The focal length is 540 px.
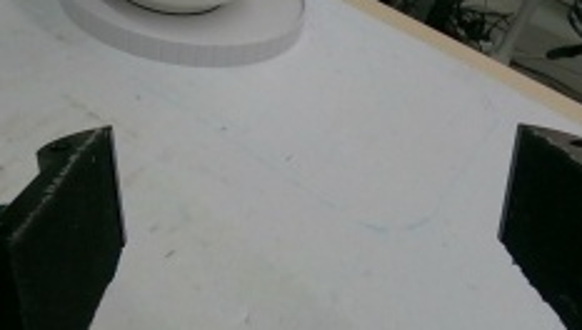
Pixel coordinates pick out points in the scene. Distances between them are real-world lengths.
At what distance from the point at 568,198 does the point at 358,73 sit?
0.880 ft

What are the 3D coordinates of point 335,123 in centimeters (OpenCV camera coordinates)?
(2.5, -2.3, 31.0)

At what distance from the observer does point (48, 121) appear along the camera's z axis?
0.258 m

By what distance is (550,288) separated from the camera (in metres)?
0.100

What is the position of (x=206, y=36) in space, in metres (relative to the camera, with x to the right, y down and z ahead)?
(-0.051, -0.076, 0.323)

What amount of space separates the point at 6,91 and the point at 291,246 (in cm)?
16.3

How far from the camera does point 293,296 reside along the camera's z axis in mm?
215

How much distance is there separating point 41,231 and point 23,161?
0.576 feet

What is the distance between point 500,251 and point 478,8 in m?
2.024

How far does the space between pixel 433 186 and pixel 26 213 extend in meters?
0.238

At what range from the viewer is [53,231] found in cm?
8.4

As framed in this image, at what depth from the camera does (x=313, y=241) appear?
0.239 metres

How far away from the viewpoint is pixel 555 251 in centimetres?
9.9

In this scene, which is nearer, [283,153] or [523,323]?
[523,323]

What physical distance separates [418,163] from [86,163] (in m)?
0.228

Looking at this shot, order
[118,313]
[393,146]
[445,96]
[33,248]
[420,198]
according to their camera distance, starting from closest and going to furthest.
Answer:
[33,248]
[118,313]
[420,198]
[393,146]
[445,96]

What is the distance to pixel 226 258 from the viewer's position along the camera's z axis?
221mm

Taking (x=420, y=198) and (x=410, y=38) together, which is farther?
(x=410, y=38)

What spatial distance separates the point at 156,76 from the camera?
306 mm

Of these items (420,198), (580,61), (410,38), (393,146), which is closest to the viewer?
(420,198)

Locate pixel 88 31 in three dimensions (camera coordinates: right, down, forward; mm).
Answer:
(-121, -79, 321)

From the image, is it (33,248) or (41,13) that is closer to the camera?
(33,248)

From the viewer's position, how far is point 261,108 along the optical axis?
305 millimetres
